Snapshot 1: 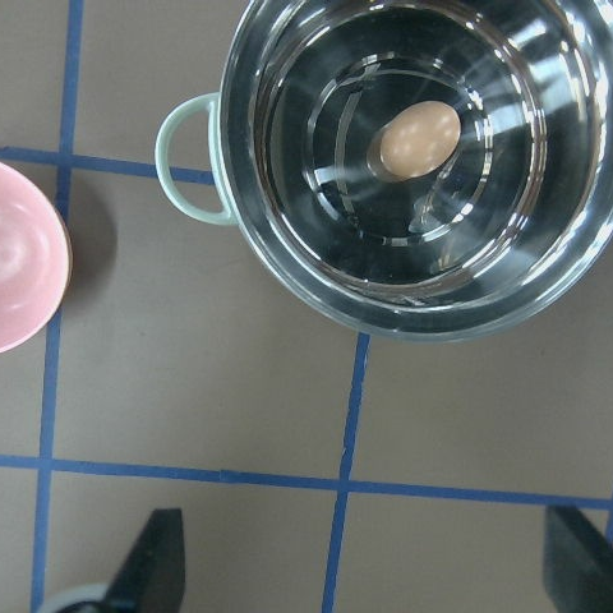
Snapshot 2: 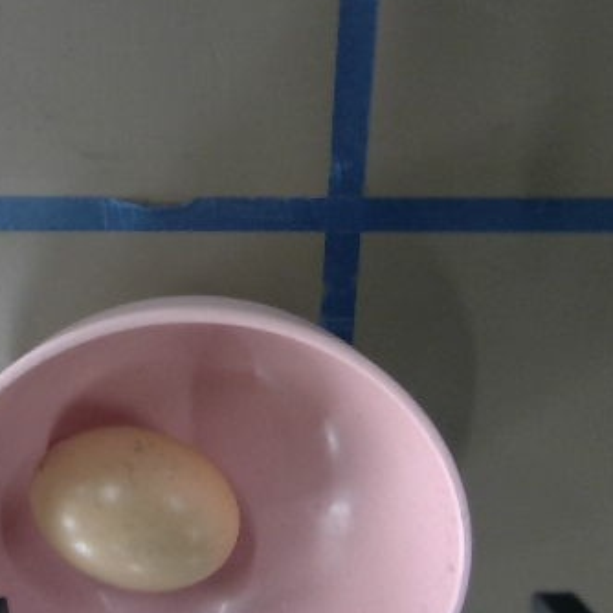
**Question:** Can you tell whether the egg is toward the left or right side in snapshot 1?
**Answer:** right

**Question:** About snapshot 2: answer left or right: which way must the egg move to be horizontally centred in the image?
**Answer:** right

